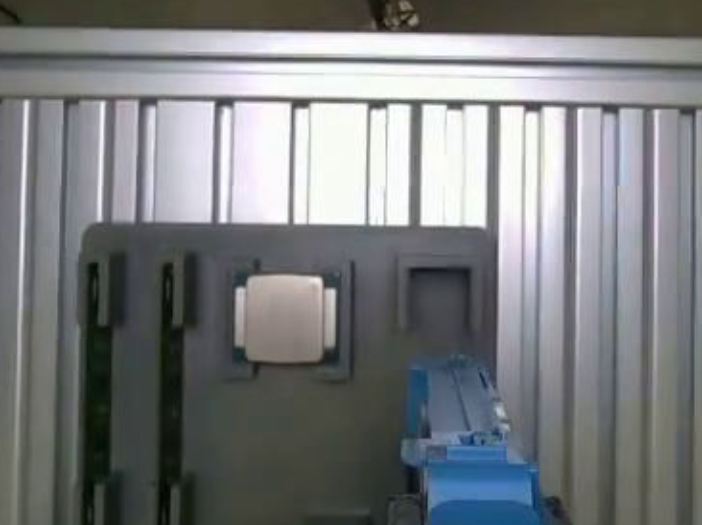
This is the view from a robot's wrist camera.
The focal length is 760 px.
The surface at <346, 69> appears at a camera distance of 391 mm.
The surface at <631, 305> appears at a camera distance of 375 mm.
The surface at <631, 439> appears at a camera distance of 375 mm.
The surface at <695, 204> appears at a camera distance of 373 mm.
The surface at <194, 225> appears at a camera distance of 386 mm.
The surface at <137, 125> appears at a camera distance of 393 mm.
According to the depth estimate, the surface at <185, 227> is 386 mm from the camera.
